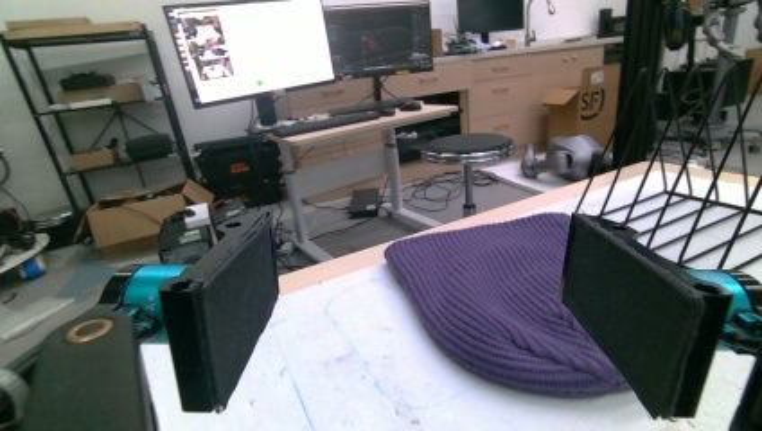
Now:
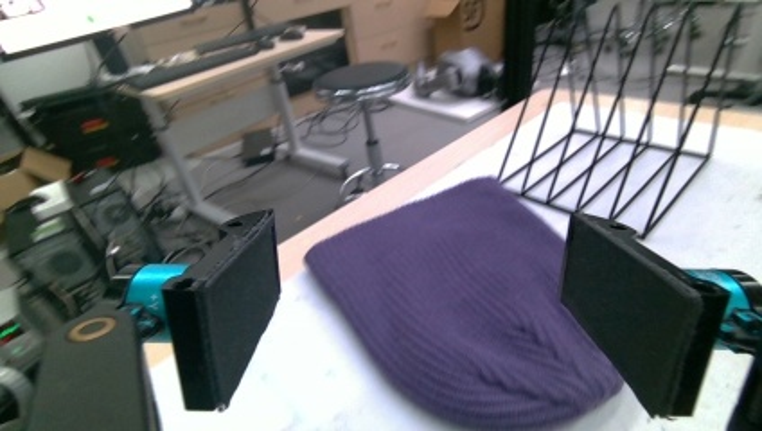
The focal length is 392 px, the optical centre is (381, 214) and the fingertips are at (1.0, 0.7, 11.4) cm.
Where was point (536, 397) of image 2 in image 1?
[560, 363]
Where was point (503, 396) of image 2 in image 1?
[529, 356]
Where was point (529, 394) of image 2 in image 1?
[554, 359]
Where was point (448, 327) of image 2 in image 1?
[493, 306]
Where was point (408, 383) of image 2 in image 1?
[448, 338]
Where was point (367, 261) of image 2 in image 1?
[436, 257]
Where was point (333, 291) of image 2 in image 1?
[402, 273]
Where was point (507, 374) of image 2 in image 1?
[537, 342]
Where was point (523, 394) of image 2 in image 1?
[549, 359]
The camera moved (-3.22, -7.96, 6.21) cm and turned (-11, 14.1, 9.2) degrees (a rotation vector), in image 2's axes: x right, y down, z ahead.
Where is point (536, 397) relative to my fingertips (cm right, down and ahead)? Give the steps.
Same point in image 1: (560, 363)
Lens distortion: small
With the camera's turn undone = (560, 363) rotated by (11, -14.1, -9.2) degrees = (461, 255)
Shift in y = 255 - 397 = -142 px
Pixels from centre = 255 - 214 = 41 px
Depth = (focal length × move down - pixels from centre × move ahead) / shift = (392 × (-7.96) - 41 × 6.21) / (-142) = (-3120.32 - 254.61) / (-142) = -3374.93 / (-142) = 23.8 cm
Right of the camera = (x - centre x) × depth / focal length = (536 - 381) × 23.8 / 392 = 9.4 cm
Down from the camera = (y - centre y) × depth / focal length = (397 - 214) × 23.8 / 392 = 11.1 cm
Offset = (right, down, depth) - fingertips = (9.4, 11.1, 23.8) - (1.0, 0.7, 11.4) = (8.4, 10.4, 12.4) cm
Would closing now pinch that exact spot? no
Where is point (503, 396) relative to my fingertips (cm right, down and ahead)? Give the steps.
Same point in image 1: (529, 356)
Lens distortion: small
With the camera's turn undone = (529, 356) rotated by (11, -14.1, -9.2) degrees = (435, 254)
Shift in y = 254 - 396 = -142 px
Pixels from centre = 254 - 214 = 40 px
Depth = (focal length × move down - pixels from centre × move ahead) / shift = (392 × (-7.96) - 40 × 6.21) / (-142) = (-3120.32 - 248.4) / (-142) = -3368.72 / (-142) = 23.7 cm
Right of the camera = (x - centre x) × depth / focal length = (503 - 381) × 23.7 / 392 = 7.4 cm
Down from the camera = (y - centre y) × depth / focal length = (396 - 214) × 23.7 / 392 = 11.0 cm
Offset = (right, down, depth) - fingertips = (7.4, 11.0, 23.7) - (1.0, 0.7, 11.4) = (6.4, 10.3, 12.3) cm
Would closing now pinch that exact spot? no
